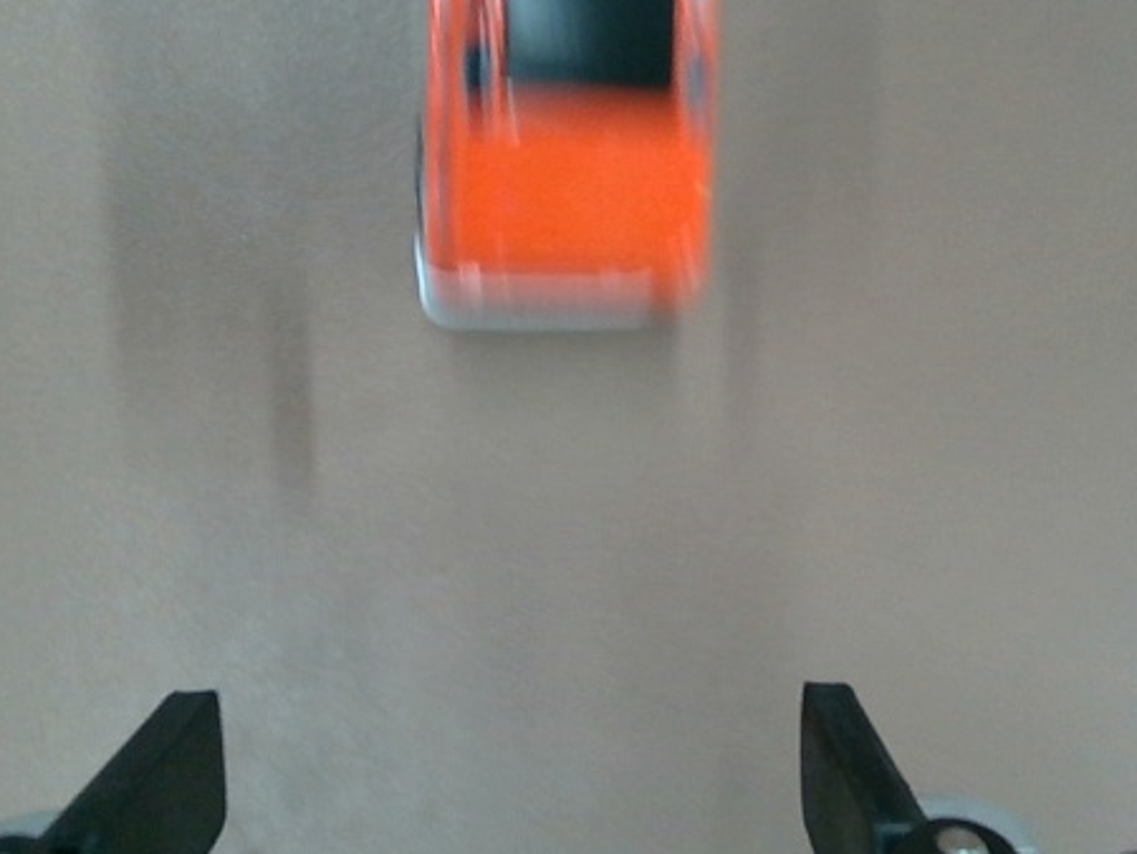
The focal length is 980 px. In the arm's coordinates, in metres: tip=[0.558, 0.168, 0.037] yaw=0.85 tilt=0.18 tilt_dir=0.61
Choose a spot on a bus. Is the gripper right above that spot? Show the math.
Bus: at (572, 24)
Going straight down, the gripper lands at: (494, 603)
Gap right in the picture ≈ 0.013 m
Gap up in the picture ≈ 0.113 m
Picture right, in the arm's axes = (cos(yaw), sin(yaw)) = (cos(0.85), sin(0.85)) = (0.660, 0.751)
Picture up, in the arm's axes = (-sin(yaw), cos(yaw)) = (-0.751, 0.660)
Move = gap right × picture right + gap up × picture up = 0.013 × (0.660, 0.751) + 0.113 × (-0.751, 0.660) = (-0.076, 0.084) m
Target = tip + move = (0.558, 0.168) + (-0.076, 0.084) = (0.482, 0.252) m
Length of the move = √((-0.076)² + 0.084²) = 0.113 m
Lined up (within 0.02 m)? 0.113 ≥ 0.02, so no
